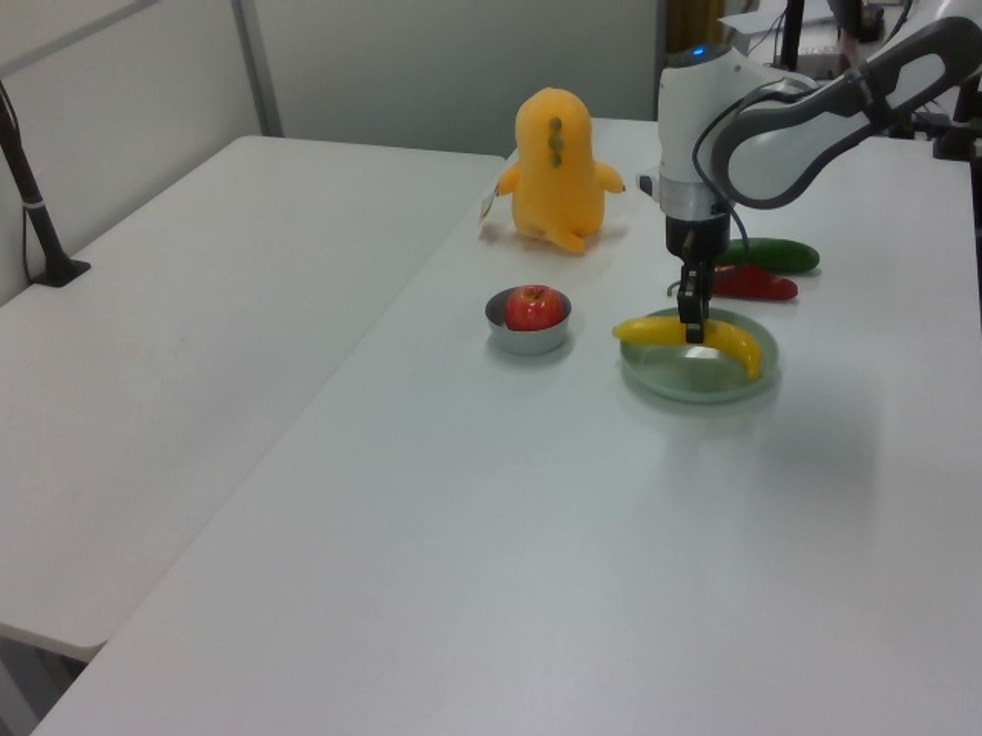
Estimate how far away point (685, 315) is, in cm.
113.5
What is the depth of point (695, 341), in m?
1.18
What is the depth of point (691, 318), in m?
1.14
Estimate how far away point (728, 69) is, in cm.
97.6
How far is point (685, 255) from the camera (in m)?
1.10
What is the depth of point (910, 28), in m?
0.84
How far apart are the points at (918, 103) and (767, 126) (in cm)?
13.2
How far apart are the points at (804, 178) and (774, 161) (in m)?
0.04
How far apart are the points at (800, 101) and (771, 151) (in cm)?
8.7
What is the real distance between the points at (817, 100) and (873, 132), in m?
0.06
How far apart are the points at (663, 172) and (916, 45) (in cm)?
30.2
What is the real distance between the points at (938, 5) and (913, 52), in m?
0.05
